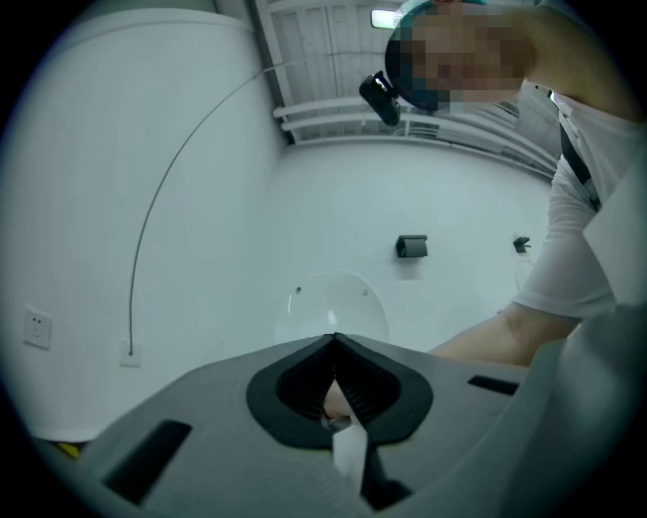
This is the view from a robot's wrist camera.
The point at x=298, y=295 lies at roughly 53.9 centimetres from the camera.
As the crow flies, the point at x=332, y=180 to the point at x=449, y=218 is 100.8 centimetres.
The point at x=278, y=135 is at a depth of 145.5 centimetres.
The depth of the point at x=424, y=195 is 107.5 centimetres.
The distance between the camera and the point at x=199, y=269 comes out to 62.8 centimetres.
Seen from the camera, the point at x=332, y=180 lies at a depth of 125.8 centimetres.
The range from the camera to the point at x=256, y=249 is 104.6 centimetres.
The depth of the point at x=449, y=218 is 96.0 centimetres.
